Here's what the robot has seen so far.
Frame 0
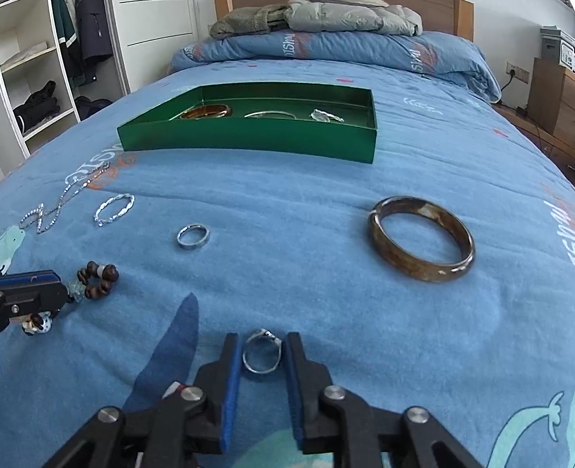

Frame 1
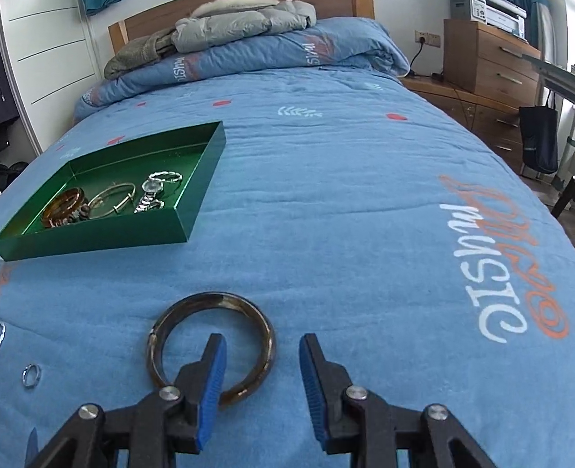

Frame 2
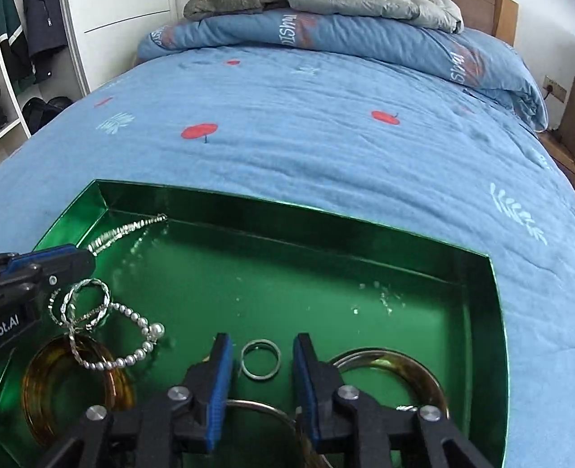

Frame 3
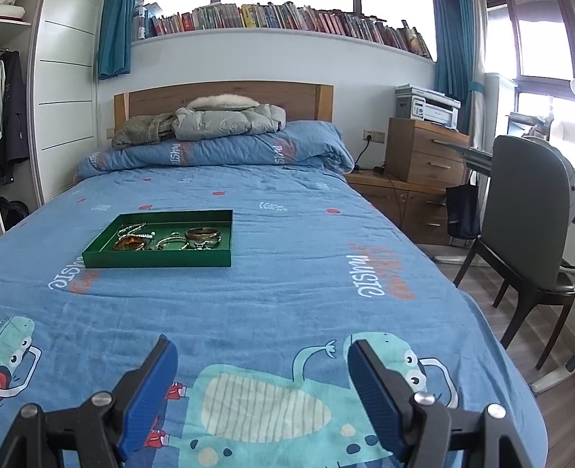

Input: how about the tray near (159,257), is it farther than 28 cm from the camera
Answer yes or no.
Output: yes
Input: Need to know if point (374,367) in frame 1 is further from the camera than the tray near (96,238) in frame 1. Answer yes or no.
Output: no
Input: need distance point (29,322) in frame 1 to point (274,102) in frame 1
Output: Point (274,102) in frame 1 lies at a distance from point (29,322) in frame 1 of about 56.3 cm.
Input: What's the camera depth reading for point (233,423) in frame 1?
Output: The camera is separated from point (233,423) in frame 1 by 11.1 cm.
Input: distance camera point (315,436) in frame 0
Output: Seen from the camera, point (315,436) in frame 0 lies at a depth of 6.0 cm.
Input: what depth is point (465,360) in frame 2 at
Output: Point (465,360) in frame 2 is at a depth of 12.7 cm.
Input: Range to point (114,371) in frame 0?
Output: In camera coordinates, point (114,371) in frame 0 has a depth of 10.2 cm.
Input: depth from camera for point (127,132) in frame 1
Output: Point (127,132) in frame 1 appears at a camera distance of 52.9 cm.
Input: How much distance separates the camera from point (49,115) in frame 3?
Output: The depth at point (49,115) in frame 3 is 111.4 cm.
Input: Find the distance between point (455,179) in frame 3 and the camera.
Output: Along the camera's viewing axis, point (455,179) in frame 3 is 166.8 cm out.
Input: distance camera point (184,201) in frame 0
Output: The range from the camera to point (184,201) in frame 0 is 19.9 cm.
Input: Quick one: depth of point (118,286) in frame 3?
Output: Point (118,286) in frame 3 lies at roughly 39.3 cm from the camera.
